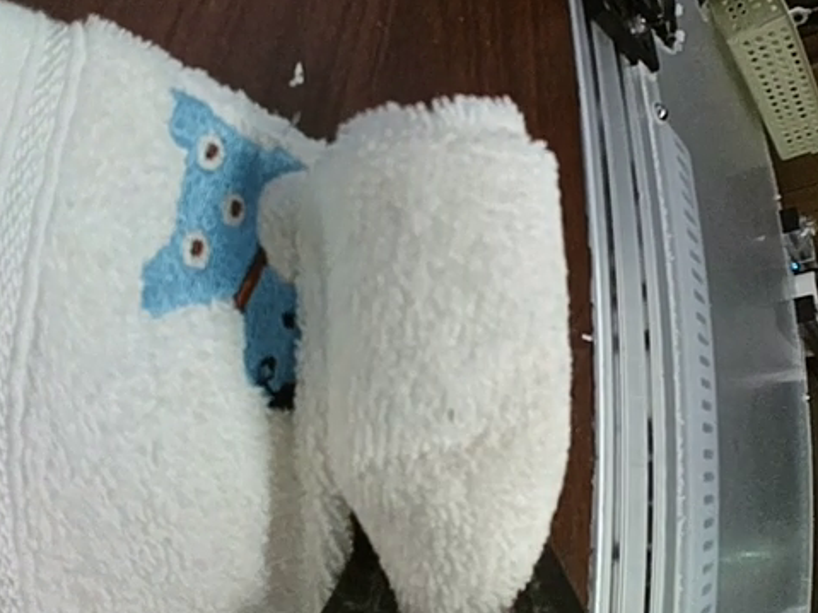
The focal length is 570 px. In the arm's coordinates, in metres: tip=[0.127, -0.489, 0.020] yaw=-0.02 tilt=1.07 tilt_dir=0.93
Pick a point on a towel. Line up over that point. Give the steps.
Towel: at (108, 475)
Where the gripper would land: (393, 541)
Gap right in the picture ≈ -0.060 m
Gap up in the picture ≈ 0.012 m
Picture right, in the arm's axes = (cos(yaw), sin(yaw)) = (cos(-0.02), sin(-0.02)) = (1.000, -0.020)
Picture up, in the arm's axes = (-sin(yaw), cos(yaw)) = (0.020, 1.000)
Move = gap right * picture right + gap up * picture up = -0.060 * (1.000, -0.020) + 0.012 * (0.020, 1.000) = (-0.060, 0.013) m
Goal = tip + move = (0.127, -0.489) + (-0.060, 0.013) = (0.067, -0.476) m
Length of the move = sqrt((-0.060)^2 + 0.013^2) = 0.061 m
Lined up before moving (within 0.02 m)? 0.061 >= 0.02, so no
